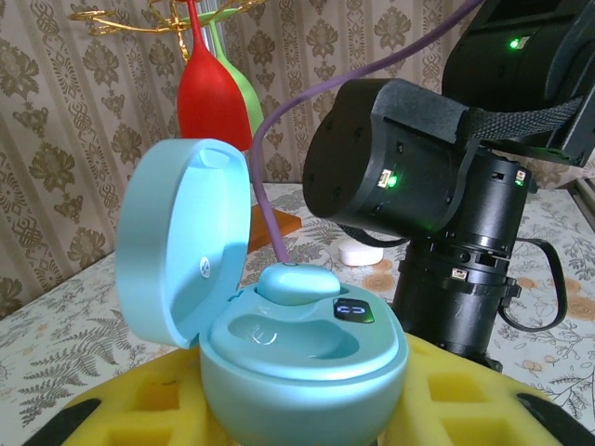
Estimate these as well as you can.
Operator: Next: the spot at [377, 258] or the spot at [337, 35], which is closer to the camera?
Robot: The spot at [377, 258]
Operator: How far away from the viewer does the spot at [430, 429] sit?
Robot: 52 mm
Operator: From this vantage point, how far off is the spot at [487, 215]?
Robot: 186 mm
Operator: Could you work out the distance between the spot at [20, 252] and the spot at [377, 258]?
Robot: 490 mm
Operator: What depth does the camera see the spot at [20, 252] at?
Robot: 497 mm
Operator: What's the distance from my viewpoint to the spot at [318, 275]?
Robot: 87 mm
